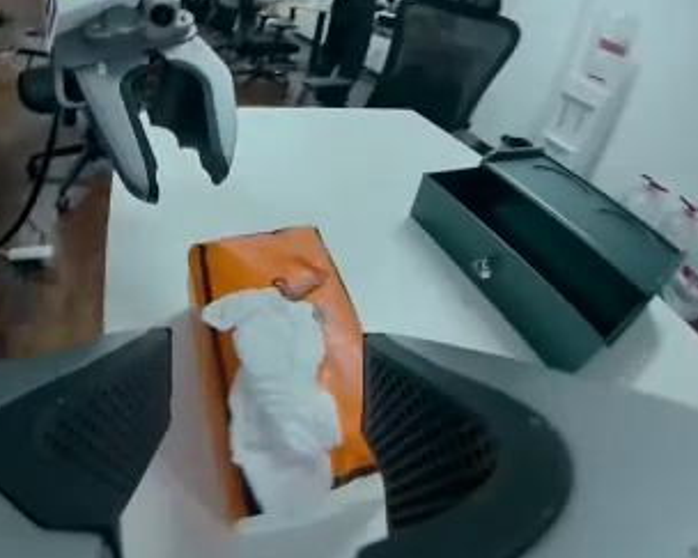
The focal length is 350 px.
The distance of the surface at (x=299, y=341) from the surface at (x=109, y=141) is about 6.0 inches.
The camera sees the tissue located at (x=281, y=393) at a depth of 5.4 inches.
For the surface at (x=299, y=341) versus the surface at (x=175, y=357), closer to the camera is the surface at (x=299, y=341).
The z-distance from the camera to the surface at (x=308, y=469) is 5.0 inches.
